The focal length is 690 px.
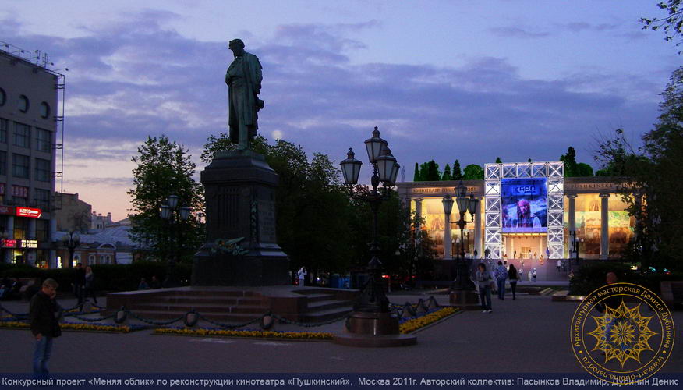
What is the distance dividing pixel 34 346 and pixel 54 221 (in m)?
57.8

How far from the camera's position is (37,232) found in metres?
64.9

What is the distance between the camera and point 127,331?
1677cm

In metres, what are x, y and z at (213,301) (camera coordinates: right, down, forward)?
(-3.65, 3.03, 19.72)

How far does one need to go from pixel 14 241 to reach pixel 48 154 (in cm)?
1003

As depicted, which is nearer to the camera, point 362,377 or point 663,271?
point 362,377

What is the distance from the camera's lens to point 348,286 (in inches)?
2147

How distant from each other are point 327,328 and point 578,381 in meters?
8.35

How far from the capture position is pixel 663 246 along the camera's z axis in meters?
30.5

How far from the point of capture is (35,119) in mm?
65062

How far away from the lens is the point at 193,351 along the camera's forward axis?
13523 mm

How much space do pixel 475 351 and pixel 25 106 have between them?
2395 inches

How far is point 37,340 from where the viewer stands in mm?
9750

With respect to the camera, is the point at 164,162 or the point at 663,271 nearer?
the point at 663,271

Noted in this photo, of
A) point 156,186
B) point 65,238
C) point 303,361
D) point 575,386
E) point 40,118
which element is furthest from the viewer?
point 40,118

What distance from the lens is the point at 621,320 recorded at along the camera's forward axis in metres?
11.9

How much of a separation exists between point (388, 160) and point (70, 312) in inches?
449

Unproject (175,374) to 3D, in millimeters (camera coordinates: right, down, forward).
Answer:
(-2559, 2776, 10711)

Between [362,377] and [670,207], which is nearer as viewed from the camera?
[362,377]

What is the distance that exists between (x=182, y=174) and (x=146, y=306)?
29778mm

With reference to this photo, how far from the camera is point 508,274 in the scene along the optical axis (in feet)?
112

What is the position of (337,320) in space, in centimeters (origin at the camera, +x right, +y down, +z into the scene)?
(-12, 358, 1972)

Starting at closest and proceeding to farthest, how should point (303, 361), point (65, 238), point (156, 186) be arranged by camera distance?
point (303, 361)
point (65, 238)
point (156, 186)
